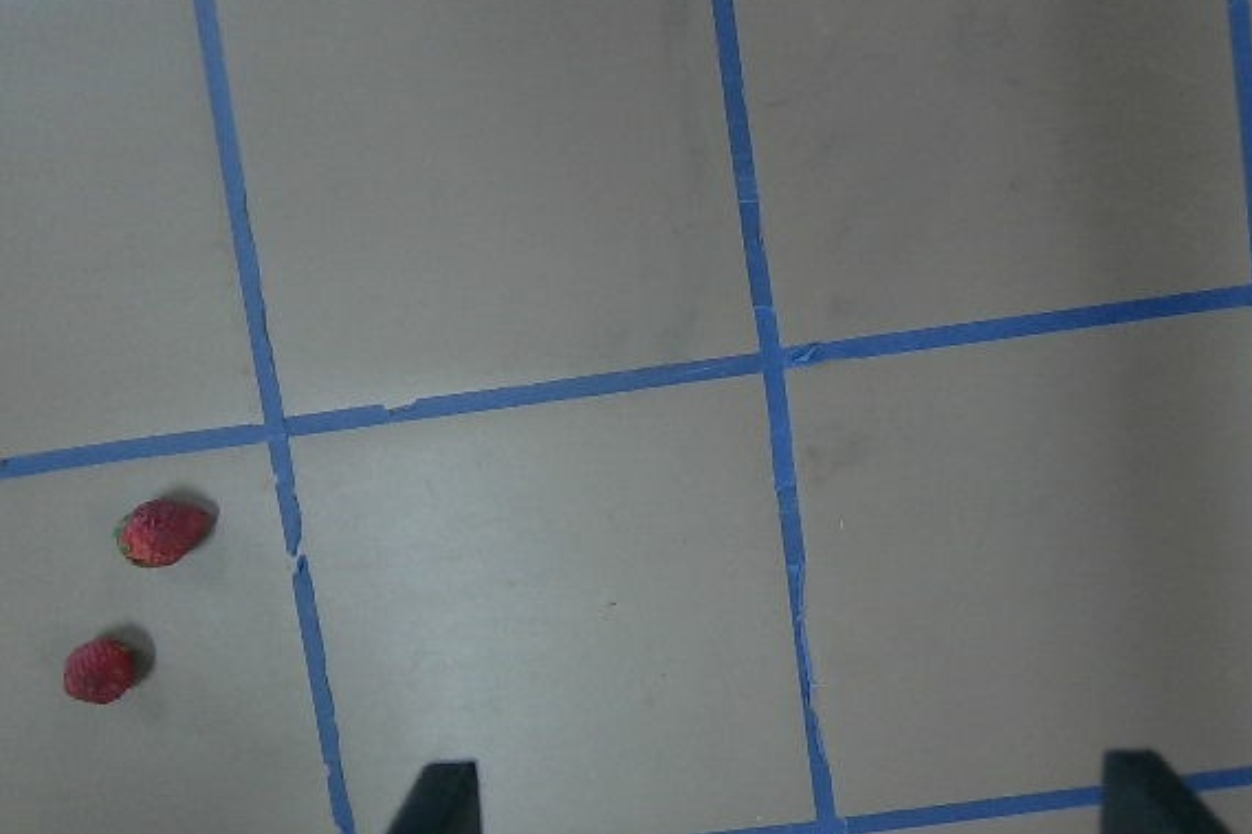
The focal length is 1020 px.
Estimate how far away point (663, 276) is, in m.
0.488
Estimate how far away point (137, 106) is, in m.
0.481
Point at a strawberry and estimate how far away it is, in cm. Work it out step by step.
Position in the image: (163, 529)
Edges: (142, 505), (183, 554)
Span in pixels = √((183 - 142)² + (554 - 505)²) = 64 px
Real span ≈ 3.0 cm
Distance = focal length × real span / span in pixels = 1020 × 3.0 / 64 = 47.8 cm
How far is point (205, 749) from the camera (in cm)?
51.4
